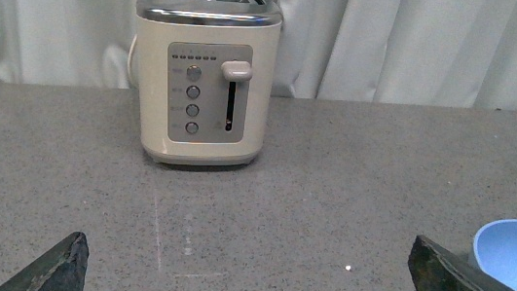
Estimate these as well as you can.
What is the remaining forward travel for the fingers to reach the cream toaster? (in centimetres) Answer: 32.5 centimeters
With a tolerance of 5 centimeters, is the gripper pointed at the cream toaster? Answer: yes
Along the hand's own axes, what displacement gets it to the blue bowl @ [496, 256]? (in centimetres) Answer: right by 25.1 centimeters; down by 17.2 centimeters; forward by 18.7 centimeters
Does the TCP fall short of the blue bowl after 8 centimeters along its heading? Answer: yes
